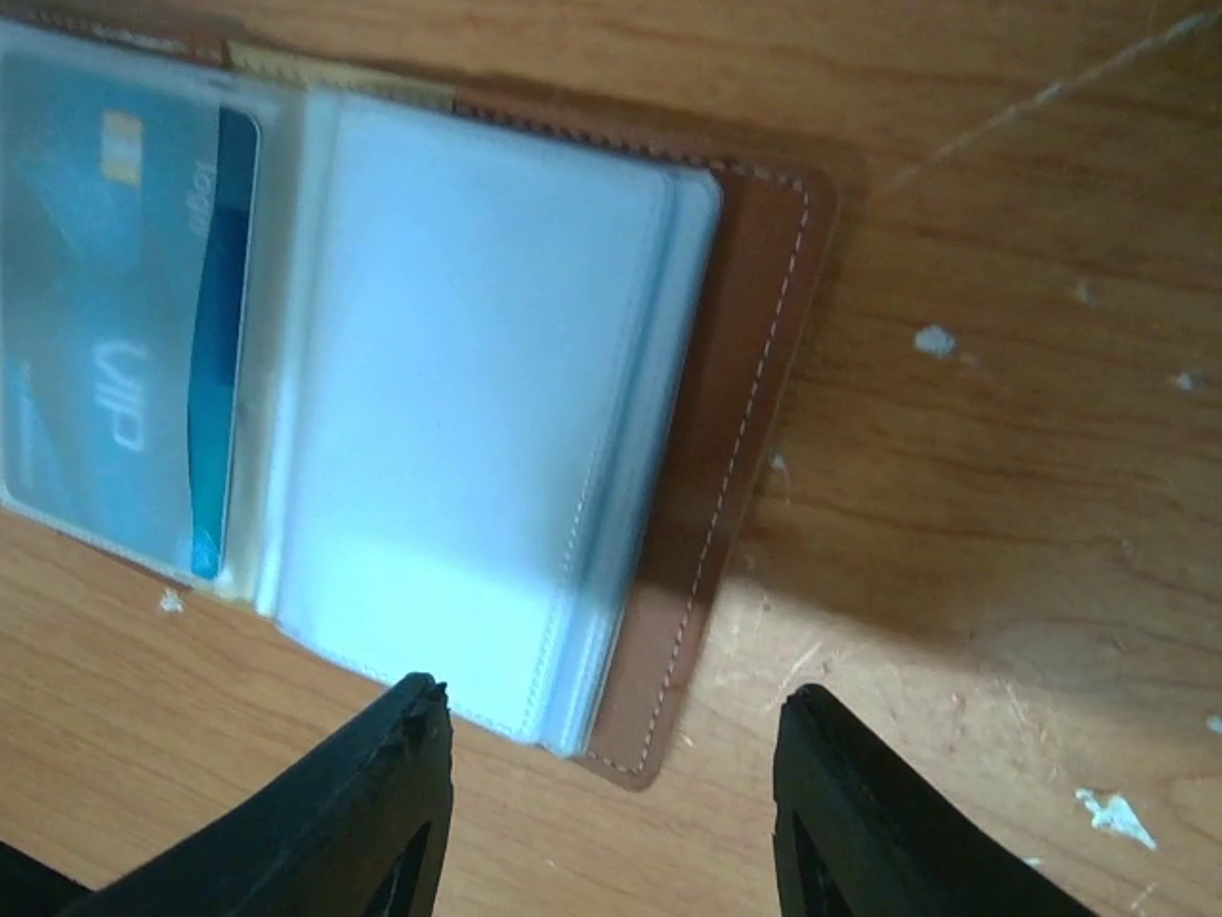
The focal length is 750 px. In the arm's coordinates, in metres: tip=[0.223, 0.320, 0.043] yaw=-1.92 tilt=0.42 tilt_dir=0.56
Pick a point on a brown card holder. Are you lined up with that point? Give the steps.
Brown card holder: at (778, 205)
Going straight down, the gripper lands at: (682, 612)
Error right in the picture ≈ 0.013 m
Error up in the picture ≈ 0.063 m
Picture right, in the arm's axes = (cos(yaw), sin(yaw)) = (cos(-1.92), sin(-1.92)) = (-0.342, -0.940)
Picture up, in the arm's axes = (-sin(yaw), cos(yaw)) = (0.940, -0.342)
Move = error right × picture right + error up × picture up = 0.013 × (-0.342, -0.940) + 0.063 × (0.940, -0.342) = (0.055, -0.034) m
Target = tip + move = (0.223, 0.320) + (0.055, -0.034) = (0.278, 0.286) m
Distance to move = √(0.055² + (-0.034)²) = 0.065 m
Lined up (within 0.02 m)? 0.065 ≥ 0.02, so no
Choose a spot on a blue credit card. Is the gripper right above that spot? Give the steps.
Blue credit card: at (125, 176)
Going straight down, the gripper lands at: (682, 612)
Error right in the picture ≈ -0.095 m
Error up in the picture ≈ 0.072 m
Picture right, in the arm's axes = (cos(yaw), sin(yaw)) = (cos(-1.92), sin(-1.92)) = (-0.342, -0.940)
Picture up, in the arm's axes = (-sin(yaw), cos(yaw)) = (0.940, -0.342)
Move = error right × picture right + error up × picture up = -0.095 × (-0.342, -0.940) + 0.072 × (0.940, -0.342) = (0.100, 0.065) m
Target = tip + move = (0.223, 0.320) + (0.100, 0.065) = (0.323, 0.385) m
Distance to move = √(0.100² + 0.065²) = 0.119 m
Lined up (within 0.02 m)? 0.119 ≥ 0.02, so no
